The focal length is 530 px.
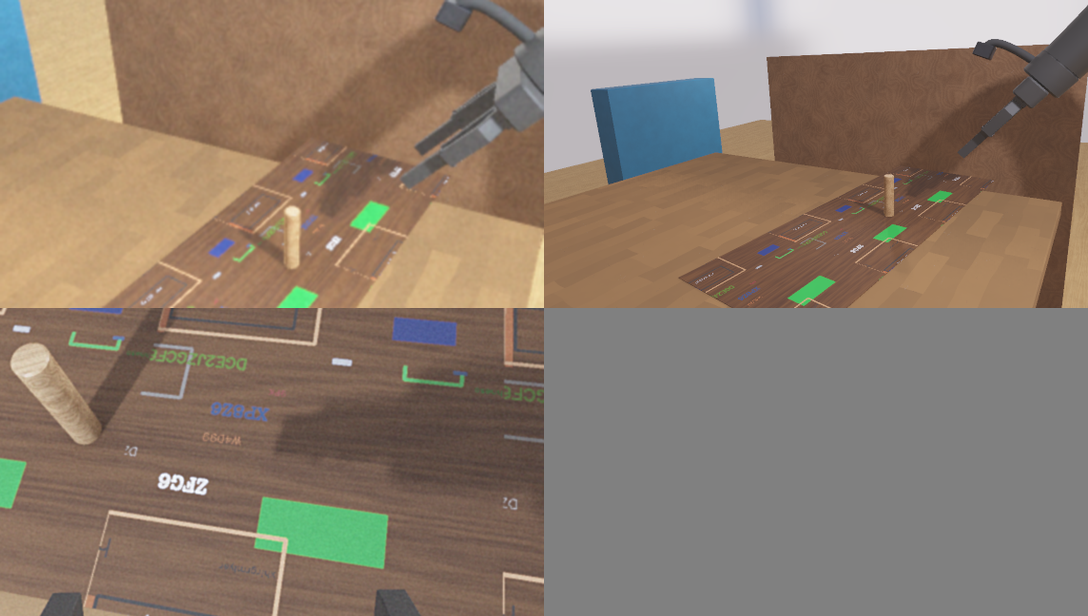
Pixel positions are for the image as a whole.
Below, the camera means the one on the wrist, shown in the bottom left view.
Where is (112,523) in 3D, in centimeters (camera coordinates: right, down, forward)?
(-8.7, 3.3, 28.4)

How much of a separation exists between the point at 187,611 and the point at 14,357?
5.79 inches

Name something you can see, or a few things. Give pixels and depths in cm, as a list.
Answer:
- cylinder (55, 392): 24.7 cm

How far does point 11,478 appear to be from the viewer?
0.294m

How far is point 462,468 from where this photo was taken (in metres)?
0.293

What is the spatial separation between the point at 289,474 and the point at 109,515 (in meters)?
0.101

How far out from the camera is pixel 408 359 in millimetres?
318

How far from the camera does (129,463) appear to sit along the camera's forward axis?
11.67 inches

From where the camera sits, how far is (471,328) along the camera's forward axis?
325 millimetres

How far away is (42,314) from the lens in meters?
0.336

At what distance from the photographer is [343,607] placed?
266 mm

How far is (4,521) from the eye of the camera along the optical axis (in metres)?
0.285

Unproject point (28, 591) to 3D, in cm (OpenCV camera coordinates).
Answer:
(-12.8, 6.8, 27.0)

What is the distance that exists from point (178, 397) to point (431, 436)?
0.144 metres
